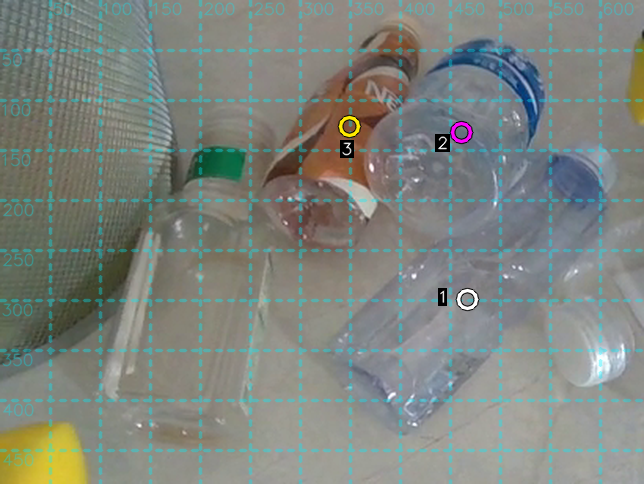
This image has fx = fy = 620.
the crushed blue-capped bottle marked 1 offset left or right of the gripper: Right by 42 mm
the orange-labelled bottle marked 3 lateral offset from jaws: Left by 18 mm
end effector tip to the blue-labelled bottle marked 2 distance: 213 mm
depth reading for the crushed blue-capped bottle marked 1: 327 mm
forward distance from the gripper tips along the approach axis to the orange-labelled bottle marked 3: 221 mm
